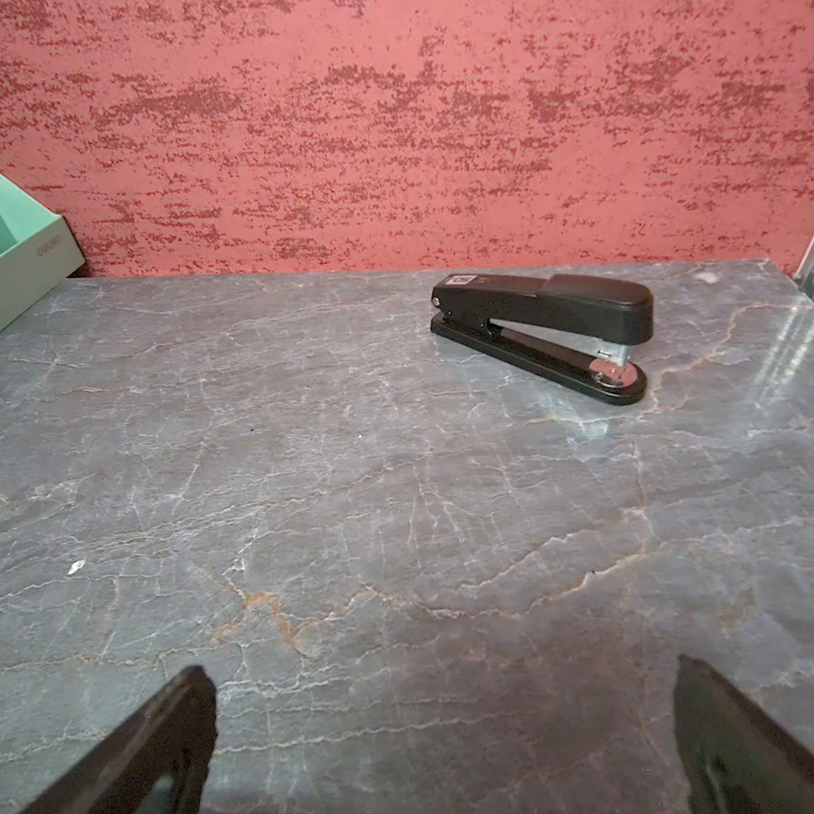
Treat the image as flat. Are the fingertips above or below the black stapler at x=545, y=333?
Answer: below
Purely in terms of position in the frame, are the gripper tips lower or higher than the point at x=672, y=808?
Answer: higher
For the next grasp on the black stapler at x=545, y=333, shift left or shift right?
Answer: right
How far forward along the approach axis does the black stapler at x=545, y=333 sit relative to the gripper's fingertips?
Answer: about 24.6cm
